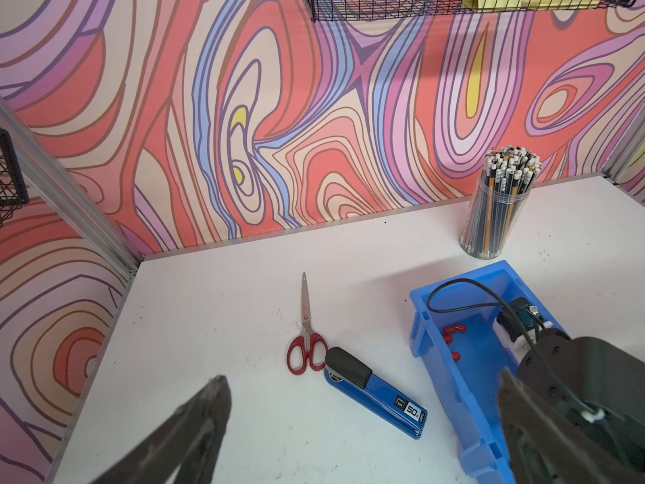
How much should the claw move across and up or down to aim at the blue stapler at x=386, y=398? Use a full sentence.
The gripper is lined up with the blue stapler at x=386, y=398 once it moves 0.034 meters to the right and 0.237 meters down.
How far does the hand need to go straight ahead to be even with the blue stapler at x=386, y=398? Use a full sentence.
The along-axis distance from the fingertips to the blue stapler at x=386, y=398 works out to 0.158 meters.
